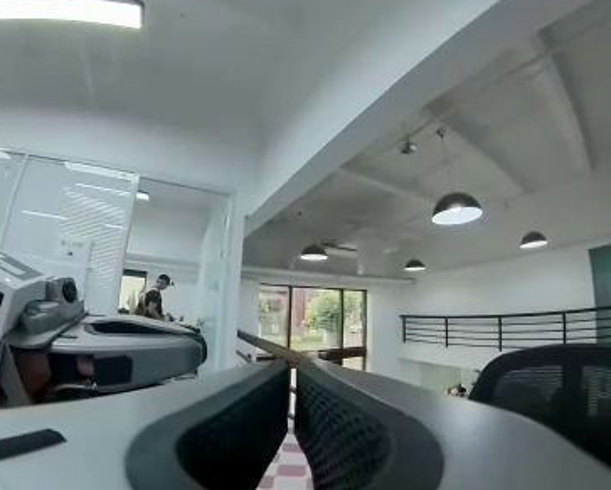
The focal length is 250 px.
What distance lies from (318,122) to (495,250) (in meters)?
5.485

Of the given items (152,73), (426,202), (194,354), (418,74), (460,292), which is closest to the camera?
(194,354)

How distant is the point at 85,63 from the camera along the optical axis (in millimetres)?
1392

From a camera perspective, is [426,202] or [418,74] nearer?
[418,74]

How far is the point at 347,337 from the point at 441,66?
21.563ft

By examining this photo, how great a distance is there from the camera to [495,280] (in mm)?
4992

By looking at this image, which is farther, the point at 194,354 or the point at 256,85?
the point at 256,85

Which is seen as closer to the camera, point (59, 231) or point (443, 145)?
point (59, 231)

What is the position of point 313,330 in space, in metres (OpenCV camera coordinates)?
(0.213, 2.123, 6.133)

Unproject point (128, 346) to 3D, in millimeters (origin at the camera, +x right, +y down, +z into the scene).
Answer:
(-120, 70, 146)

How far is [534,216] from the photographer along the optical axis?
4281 mm

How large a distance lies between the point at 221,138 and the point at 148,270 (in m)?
3.246

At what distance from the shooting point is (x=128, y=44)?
5.662 feet

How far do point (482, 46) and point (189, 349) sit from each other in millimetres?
1143

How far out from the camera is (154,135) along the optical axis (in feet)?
6.755

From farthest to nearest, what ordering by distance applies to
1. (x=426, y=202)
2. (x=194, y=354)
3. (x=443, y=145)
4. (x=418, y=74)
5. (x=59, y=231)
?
(x=426, y=202) → (x=443, y=145) → (x=59, y=231) → (x=418, y=74) → (x=194, y=354)

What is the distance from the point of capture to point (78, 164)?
5.587ft

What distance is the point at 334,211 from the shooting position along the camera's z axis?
206.18 inches

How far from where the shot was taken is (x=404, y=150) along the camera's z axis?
2.427 m

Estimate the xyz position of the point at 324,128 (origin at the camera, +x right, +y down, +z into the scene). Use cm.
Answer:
(10.6, -64.9, 135.2)

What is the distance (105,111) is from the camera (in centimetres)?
184.6

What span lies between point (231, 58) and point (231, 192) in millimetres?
1319

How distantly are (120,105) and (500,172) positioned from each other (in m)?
5.436
